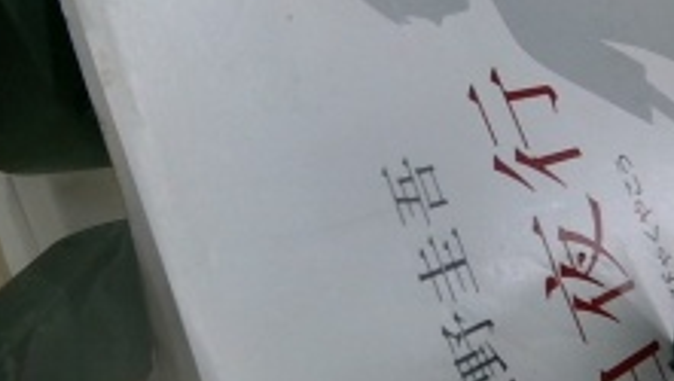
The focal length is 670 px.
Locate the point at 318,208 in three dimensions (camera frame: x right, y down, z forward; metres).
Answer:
(-0.002, 0.002, 0.074)

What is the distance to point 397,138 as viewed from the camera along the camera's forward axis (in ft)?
0.274

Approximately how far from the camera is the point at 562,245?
0.299 ft

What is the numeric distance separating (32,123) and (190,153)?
0.021m

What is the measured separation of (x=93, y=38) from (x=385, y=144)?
0.035 metres

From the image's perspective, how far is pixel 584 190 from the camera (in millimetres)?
98

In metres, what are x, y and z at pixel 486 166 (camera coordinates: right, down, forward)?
(0.020, -0.003, 0.089)

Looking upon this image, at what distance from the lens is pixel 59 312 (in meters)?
0.065

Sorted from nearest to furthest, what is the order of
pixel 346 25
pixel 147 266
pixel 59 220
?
pixel 147 266, pixel 346 25, pixel 59 220

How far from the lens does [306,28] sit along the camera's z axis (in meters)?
0.082

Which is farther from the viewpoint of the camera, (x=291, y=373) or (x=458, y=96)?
(x=458, y=96)

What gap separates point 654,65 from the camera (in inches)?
4.30

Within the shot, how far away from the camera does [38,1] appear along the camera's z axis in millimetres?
72

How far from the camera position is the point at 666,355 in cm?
8.5

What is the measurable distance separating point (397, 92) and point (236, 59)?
1.9 centimetres

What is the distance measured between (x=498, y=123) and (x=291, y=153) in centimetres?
3.3

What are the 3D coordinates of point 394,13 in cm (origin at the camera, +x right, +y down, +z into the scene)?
(0.7, -2.2, 8.3)

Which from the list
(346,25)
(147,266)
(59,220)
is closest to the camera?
(147,266)

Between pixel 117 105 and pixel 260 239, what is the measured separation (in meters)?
0.020

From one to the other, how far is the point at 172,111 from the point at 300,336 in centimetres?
2.7

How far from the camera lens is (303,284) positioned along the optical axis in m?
0.069

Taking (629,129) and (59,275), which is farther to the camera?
(629,129)
